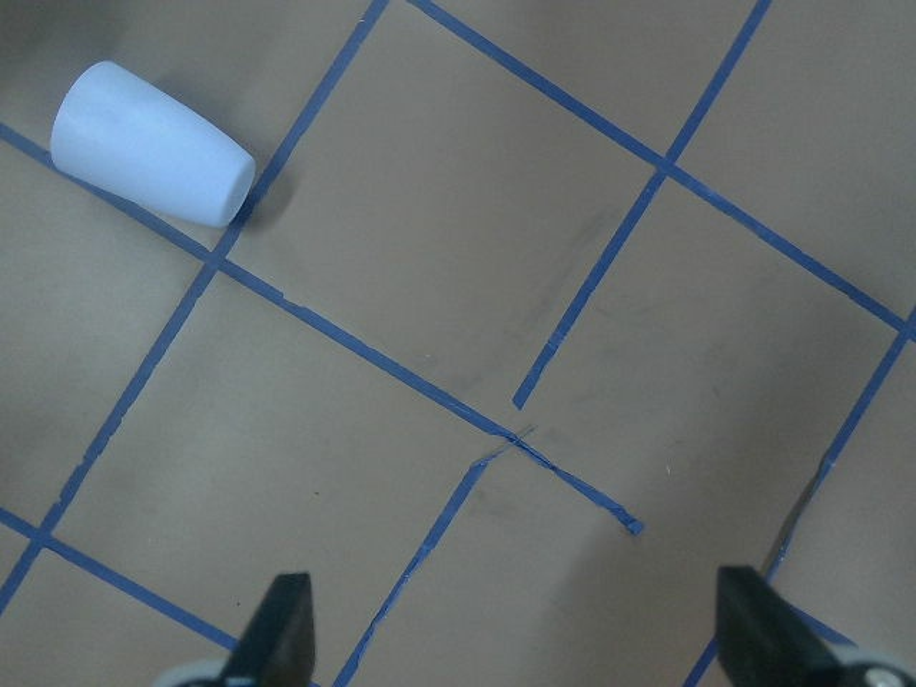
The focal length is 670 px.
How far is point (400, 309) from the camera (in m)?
0.496
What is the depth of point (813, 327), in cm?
52.2
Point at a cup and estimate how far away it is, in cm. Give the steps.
Location: (122, 136)
Edge pixels: (129, 199), (177, 102)
Span in pixels = sqrt((177 - 129)^2 + (199 - 102)^2) = 108 px
Real span ≈ 7.0 cm
Distance from the camera = focal length * real span / span in pixels = 670 * 7.0 / 108 = 43.4 cm
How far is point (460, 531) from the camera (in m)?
0.508
